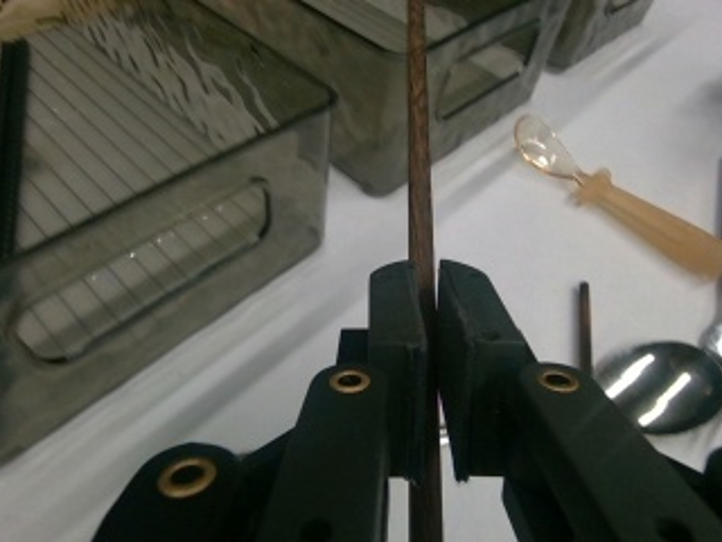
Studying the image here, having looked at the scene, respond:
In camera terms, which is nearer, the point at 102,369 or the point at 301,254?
the point at 102,369

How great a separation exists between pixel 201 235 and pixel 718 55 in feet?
1.399

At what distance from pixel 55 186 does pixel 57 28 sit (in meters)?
0.141

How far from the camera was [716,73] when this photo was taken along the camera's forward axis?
0.367 metres

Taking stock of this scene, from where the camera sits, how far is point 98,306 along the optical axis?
0.196m

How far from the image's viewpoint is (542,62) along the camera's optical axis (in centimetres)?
28.7

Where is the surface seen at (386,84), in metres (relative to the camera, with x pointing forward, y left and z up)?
(0.196, -0.011, 0.075)

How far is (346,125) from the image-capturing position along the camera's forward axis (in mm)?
231

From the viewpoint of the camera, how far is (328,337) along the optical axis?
0.656ft

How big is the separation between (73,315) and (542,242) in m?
0.211

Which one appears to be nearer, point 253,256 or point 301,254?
point 253,256

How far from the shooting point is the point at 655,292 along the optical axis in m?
0.230

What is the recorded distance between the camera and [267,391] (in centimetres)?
18.4

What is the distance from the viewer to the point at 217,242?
0.723 feet

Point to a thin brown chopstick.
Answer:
[420,170]

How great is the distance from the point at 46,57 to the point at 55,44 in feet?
0.048

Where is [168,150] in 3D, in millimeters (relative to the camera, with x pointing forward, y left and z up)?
(253, 98, 62)

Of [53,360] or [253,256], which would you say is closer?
[53,360]
